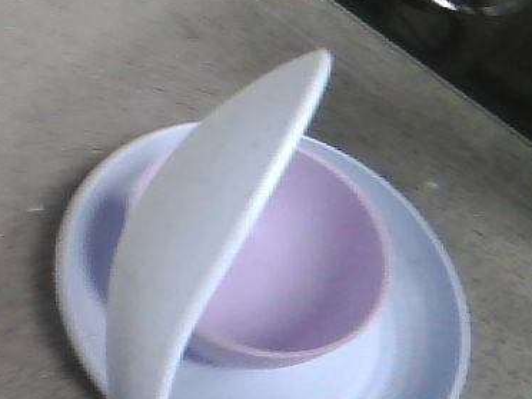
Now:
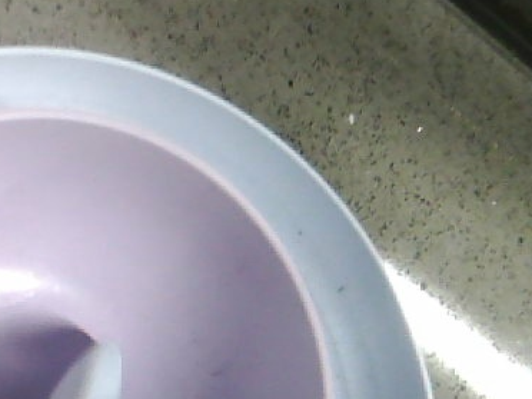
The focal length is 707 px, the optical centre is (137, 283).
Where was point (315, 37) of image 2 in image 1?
[410, 140]
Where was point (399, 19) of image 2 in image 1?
[471, 133]
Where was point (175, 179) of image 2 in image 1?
[314, 175]
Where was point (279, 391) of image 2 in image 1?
[363, 272]
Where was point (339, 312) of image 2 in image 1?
[412, 274]
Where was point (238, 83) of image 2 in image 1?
[358, 159]
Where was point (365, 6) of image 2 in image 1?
[447, 124]
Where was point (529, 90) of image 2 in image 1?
out of view
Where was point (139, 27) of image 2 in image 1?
hidden
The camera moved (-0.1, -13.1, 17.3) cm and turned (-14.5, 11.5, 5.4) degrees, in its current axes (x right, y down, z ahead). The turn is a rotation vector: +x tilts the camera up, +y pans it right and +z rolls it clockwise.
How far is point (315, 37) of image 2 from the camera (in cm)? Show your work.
In image 1: (410, 140)
Lens distortion: small
With the camera's turn undone = (410, 140) rotated by (14.5, -11.5, -5.4) degrees = (250, -67)
Shift in y = -67 − 37 = -104 px
Pixels from centre = -67 − 283 = -350 px
Depth = (focal length × move down − pixels from centre × move ahead) / shift = (707 × (-13.1) − (-350) × 17.3) / (-104) = (-9261.7 − (-6055)) / (-104) = -3206.7 / (-104) = 30.8 cm
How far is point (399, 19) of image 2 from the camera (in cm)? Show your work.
In image 1: (471, 133)
Lens distortion: small
With the camera's turn undone = (471, 133) rotated by (14.5, -11.5, -5.4) degrees = (308, -77)
Shift in y = -77 − 19 = -96 px
Pixels from centre = -77 − 283 = -360 px
Depth = (focal length × move down − pixels from centre × move ahead) / shift = (707 × (-13.1) − (-360) × 17.3) / (-96) = (-9261.7 − (-6228)) / (-96) = -3033.7 / (-96) = 31.6 cm
